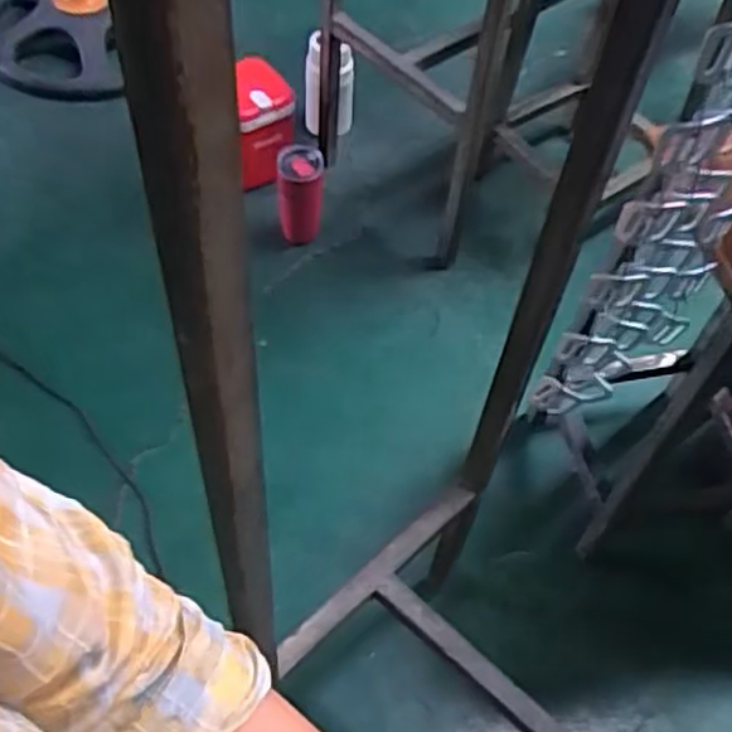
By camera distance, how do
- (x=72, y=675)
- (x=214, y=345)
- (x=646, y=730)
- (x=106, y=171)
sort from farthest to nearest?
1. (x=106, y=171)
2. (x=646, y=730)
3. (x=214, y=345)
4. (x=72, y=675)

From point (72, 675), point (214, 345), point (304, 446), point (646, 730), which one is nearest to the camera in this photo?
point (72, 675)

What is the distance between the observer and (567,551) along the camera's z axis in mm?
1368

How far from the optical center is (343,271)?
5.686 feet

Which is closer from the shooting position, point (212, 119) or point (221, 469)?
point (212, 119)

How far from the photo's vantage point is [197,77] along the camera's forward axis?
0.31m

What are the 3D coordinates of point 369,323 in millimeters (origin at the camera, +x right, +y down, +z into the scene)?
(9, -71, 1638)

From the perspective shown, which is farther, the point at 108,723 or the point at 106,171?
the point at 106,171

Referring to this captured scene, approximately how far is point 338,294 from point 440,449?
1.266 feet

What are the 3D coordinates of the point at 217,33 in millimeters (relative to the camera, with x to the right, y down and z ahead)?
(-50, -109, 306)

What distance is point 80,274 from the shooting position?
175.8 centimetres

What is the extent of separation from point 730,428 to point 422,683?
0.67 metres

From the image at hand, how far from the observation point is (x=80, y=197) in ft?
5.89

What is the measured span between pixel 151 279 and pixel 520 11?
0.84 m

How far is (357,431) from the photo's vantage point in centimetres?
152.2

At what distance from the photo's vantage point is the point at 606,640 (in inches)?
50.46

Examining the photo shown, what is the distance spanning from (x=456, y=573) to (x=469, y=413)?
0.31m

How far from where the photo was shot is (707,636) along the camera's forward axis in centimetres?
129.1

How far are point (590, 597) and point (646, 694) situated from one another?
0.17 meters

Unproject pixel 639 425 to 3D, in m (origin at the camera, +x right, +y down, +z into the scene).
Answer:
(0.481, 0.111, 1.483)

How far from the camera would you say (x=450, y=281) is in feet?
5.68

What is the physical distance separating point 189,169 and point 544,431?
127.9 cm
